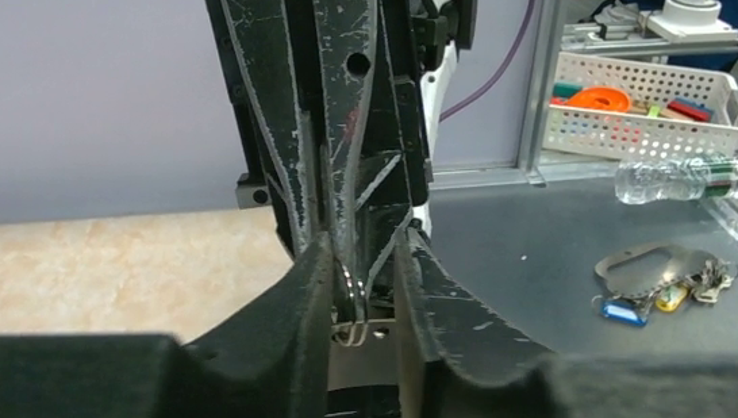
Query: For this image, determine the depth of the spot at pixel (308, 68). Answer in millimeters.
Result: 190 mm.
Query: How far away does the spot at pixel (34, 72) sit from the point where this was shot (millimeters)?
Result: 726 mm.
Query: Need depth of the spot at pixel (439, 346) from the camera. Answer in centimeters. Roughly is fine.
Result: 8 cm.
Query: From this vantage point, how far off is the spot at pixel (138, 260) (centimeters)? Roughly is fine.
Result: 73 cm.
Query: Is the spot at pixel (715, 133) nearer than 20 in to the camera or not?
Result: No.
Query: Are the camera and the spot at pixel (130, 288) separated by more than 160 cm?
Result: No.
